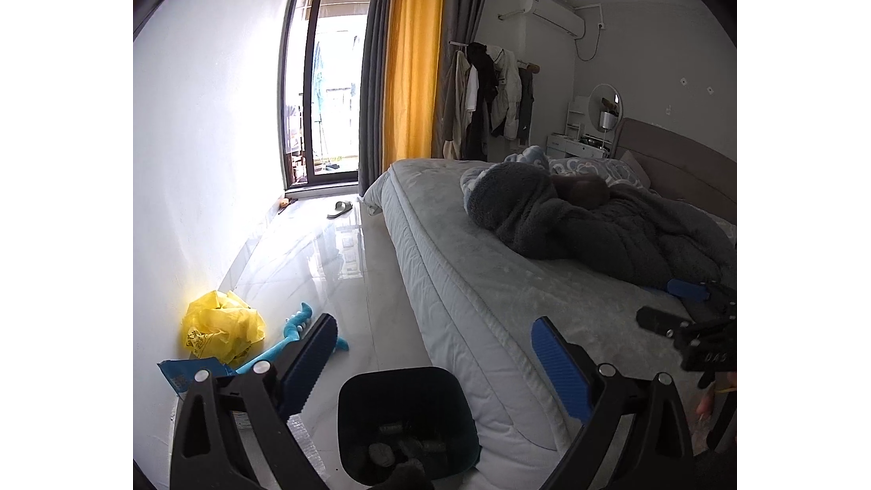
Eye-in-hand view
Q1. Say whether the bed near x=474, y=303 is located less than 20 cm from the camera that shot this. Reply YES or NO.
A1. NO

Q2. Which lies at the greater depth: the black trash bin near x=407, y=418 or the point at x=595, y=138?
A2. the point at x=595, y=138

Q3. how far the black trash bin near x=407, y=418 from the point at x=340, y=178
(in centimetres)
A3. approximately 216 cm

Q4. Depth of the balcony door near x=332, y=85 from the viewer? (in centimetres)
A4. approximately 170 cm

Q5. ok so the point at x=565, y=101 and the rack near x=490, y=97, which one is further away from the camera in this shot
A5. the point at x=565, y=101

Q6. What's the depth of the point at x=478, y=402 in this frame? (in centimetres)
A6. approximately 31 cm

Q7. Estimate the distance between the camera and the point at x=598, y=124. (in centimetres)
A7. approximately 192 cm

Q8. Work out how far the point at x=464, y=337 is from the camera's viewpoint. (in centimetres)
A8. approximately 38 cm

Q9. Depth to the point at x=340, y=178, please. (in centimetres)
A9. approximately 217 cm

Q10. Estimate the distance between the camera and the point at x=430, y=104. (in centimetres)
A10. approximately 177 cm

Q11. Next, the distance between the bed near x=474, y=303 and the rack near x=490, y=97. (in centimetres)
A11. approximately 189 cm

